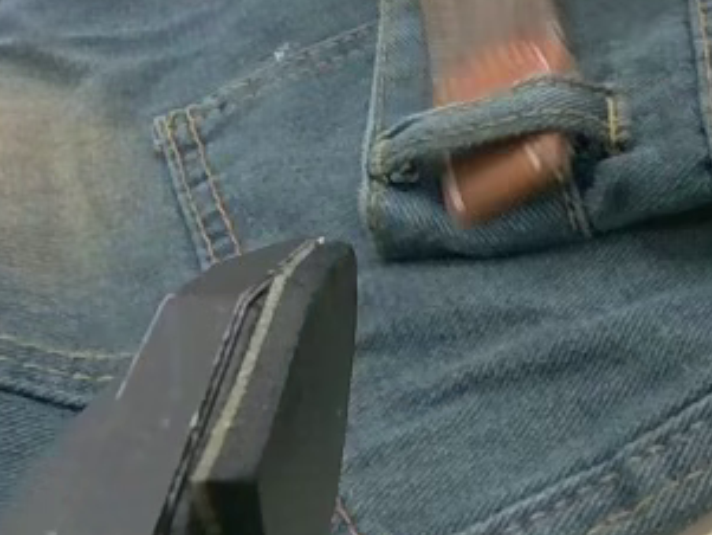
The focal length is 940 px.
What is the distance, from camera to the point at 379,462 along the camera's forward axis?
0.16 meters

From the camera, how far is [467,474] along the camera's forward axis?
0.15 metres

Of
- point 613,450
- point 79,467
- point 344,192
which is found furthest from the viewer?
point 344,192

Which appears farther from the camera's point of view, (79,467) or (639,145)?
(639,145)

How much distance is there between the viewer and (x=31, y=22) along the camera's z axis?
29.2 centimetres

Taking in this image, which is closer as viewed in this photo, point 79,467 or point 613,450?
point 79,467

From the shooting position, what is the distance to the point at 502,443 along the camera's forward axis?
155mm

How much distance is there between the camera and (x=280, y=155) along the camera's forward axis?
22.3 cm

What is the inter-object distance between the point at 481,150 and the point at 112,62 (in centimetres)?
13.4

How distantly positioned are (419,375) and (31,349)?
81 millimetres

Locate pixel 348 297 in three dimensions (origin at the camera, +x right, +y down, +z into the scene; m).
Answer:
(0.000, 0.003, 0.089)

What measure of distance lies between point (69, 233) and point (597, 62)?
0.410 ft

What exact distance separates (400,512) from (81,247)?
10.3cm

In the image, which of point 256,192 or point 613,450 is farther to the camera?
point 256,192

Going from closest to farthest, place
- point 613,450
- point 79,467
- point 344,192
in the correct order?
point 79,467
point 613,450
point 344,192

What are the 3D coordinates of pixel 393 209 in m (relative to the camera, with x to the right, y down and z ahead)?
(0.008, -0.012, 0.191)

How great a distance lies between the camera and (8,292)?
8.38 inches

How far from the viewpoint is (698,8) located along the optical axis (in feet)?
0.60

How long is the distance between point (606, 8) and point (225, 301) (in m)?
0.15

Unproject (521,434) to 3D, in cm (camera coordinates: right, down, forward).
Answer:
(2.8, 2.8, 15.5)

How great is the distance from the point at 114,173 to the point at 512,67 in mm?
103

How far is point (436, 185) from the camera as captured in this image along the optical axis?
0.622 ft

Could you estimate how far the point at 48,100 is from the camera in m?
0.27
